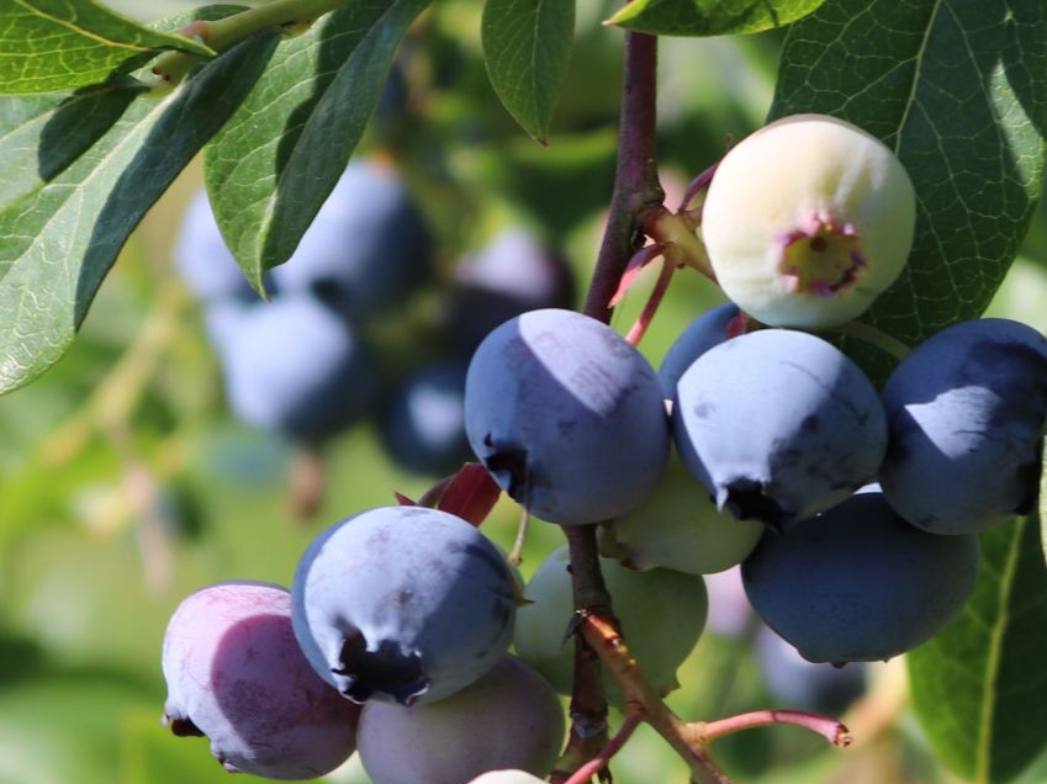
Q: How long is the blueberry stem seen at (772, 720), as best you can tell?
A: I'd guess 1 centimeter.
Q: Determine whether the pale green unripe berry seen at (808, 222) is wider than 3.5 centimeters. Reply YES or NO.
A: NO.
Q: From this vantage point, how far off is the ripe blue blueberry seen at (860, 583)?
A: I'd say 20 centimeters.
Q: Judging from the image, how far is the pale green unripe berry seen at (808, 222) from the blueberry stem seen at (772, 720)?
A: Close to 4 centimeters.
